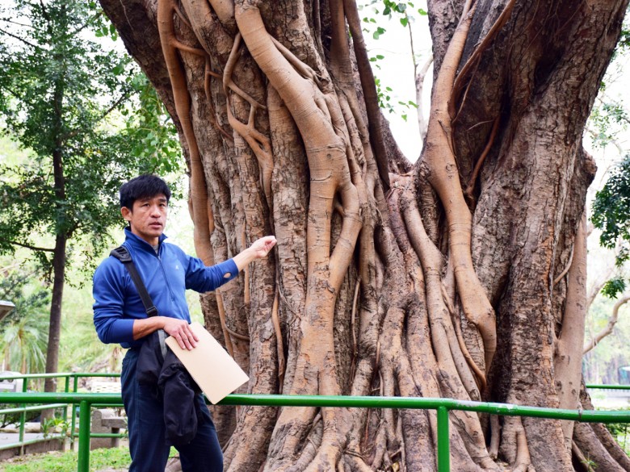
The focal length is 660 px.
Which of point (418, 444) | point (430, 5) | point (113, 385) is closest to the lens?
point (418, 444)

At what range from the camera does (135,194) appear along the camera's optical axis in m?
2.93

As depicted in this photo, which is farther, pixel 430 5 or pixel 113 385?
pixel 113 385

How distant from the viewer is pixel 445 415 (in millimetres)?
2760

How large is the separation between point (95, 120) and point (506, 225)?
8.78 m

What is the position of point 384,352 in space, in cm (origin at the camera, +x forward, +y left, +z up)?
(474, -49, -83)

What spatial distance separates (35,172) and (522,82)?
34.4 ft

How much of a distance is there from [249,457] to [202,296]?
1664 millimetres

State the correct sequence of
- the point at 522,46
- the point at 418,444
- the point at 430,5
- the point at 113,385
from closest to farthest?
the point at 418,444
the point at 522,46
the point at 430,5
the point at 113,385

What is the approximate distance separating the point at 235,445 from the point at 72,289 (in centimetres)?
2563

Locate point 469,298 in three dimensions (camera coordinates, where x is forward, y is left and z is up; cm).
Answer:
(506, -118, -48)

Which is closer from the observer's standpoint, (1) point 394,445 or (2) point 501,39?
(1) point 394,445

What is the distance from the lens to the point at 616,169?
31.9ft

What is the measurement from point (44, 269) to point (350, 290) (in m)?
10.0

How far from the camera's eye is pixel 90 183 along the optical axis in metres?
11.5

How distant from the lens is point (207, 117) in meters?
5.14

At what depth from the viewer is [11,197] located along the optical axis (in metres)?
11.5

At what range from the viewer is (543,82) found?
17.7 feet

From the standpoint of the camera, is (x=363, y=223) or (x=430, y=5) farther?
(x=430, y=5)

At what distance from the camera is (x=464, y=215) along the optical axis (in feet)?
18.0

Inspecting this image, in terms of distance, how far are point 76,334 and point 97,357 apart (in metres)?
1.97

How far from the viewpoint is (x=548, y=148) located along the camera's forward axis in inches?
205

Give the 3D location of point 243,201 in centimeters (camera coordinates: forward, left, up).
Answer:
(484, 52, 25)
